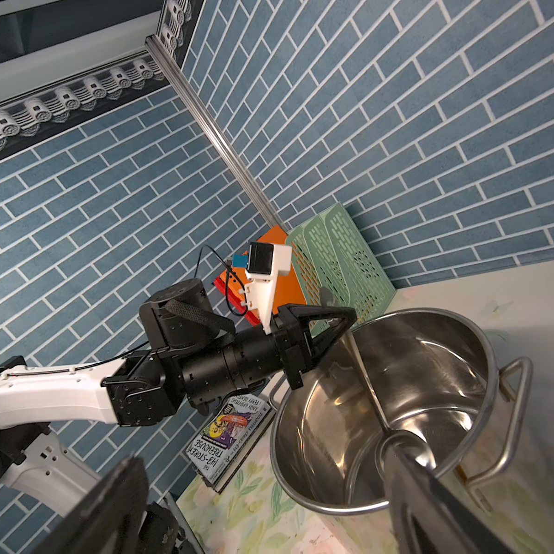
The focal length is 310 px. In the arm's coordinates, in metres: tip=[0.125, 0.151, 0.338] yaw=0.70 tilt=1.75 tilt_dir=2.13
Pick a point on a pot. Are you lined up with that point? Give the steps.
Pot: at (416, 370)
Spot straight below the gripper: below the image
Gap right in the image: about 0.100 m
Gap up in the image: about 0.339 m
Image right, in the arm's axes = (cos(yaw), sin(yaw)) = (cos(0.70), sin(0.70)) = (0.765, 0.644)
Image up, in the arm's axes = (-sin(yaw), cos(yaw)) = (-0.644, 0.765)
Move = gap right * image right + gap up * image up = 0.100 * (0.765, 0.644) + 0.339 * (-0.644, 0.765) = (-0.142, 0.324) m
Target = tip + move = (0.125, 0.151) + (-0.142, 0.324) = (-0.017, 0.475) m
Distance to move = sqrt((-0.142)^2 + 0.324^2) = 0.354 m
Lined up (within 0.02 m)? 0.354 >= 0.02, so no
